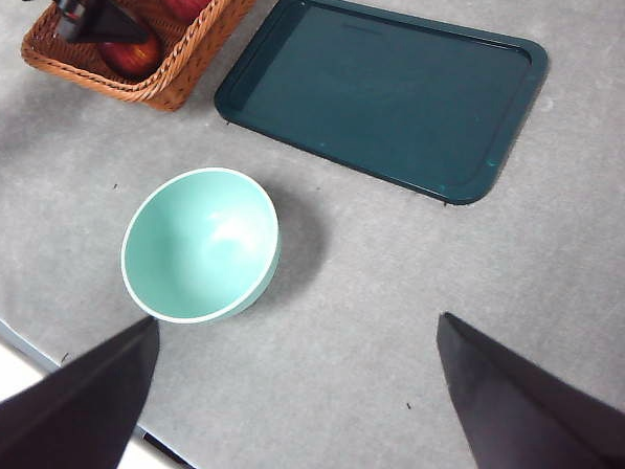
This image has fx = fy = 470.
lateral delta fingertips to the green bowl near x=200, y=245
For the green bowl near x=200, y=245: 0.083 m to the left.

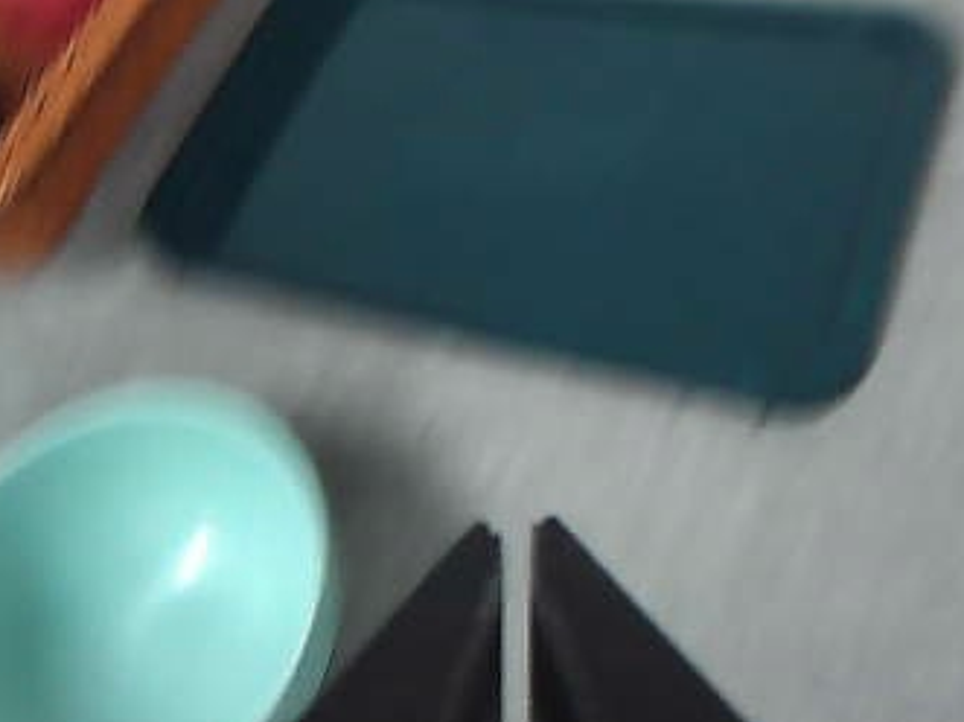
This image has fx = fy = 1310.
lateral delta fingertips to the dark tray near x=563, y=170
For the dark tray near x=563, y=170: 0.018 m to the right.

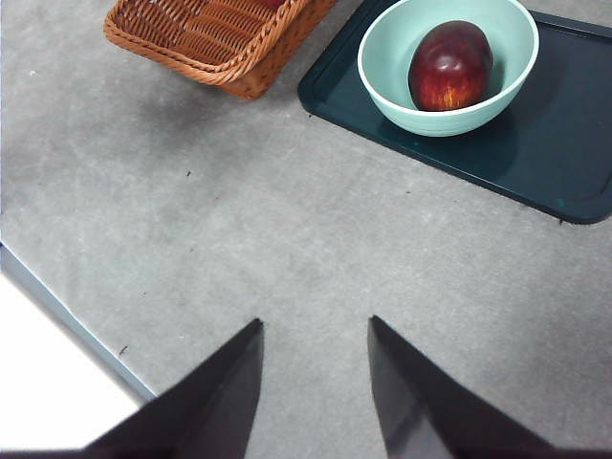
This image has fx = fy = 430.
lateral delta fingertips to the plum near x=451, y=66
For the plum near x=451, y=66: 0.093 m to the right.

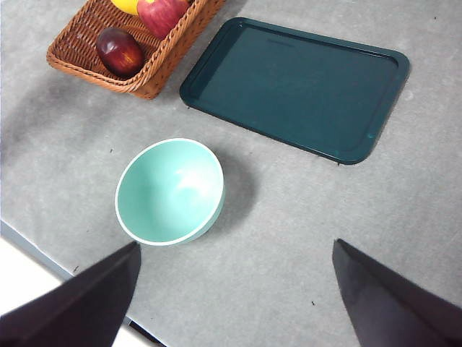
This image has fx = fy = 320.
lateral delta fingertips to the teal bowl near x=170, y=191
For the teal bowl near x=170, y=191: 0.082 m to the left.

